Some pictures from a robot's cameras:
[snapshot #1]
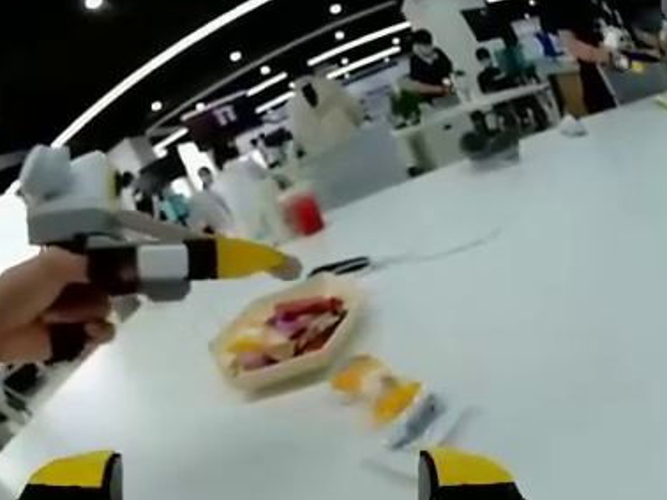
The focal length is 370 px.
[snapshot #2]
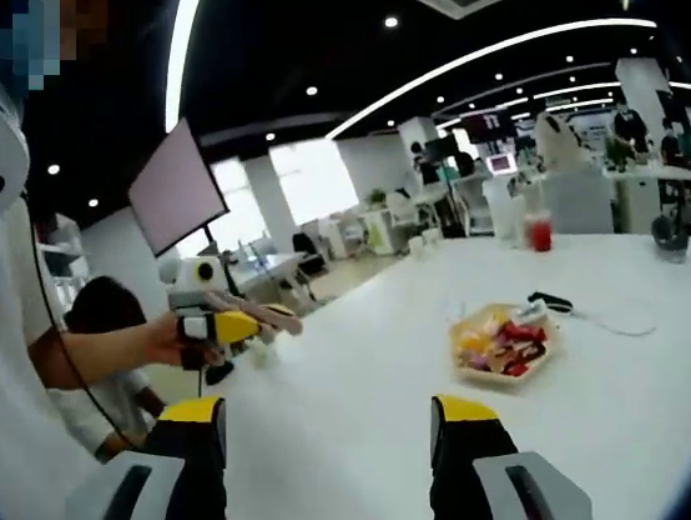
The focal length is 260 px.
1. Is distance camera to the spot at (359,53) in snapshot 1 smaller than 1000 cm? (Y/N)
Y
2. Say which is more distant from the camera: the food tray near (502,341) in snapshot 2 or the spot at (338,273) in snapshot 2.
The spot at (338,273) in snapshot 2, I'd say.
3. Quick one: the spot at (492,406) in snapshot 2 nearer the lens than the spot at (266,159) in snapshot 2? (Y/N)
Y
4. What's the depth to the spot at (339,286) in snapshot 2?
Around 352.5 cm.
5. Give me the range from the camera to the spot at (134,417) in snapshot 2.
Roughly 49.3 cm from the viewpoint.
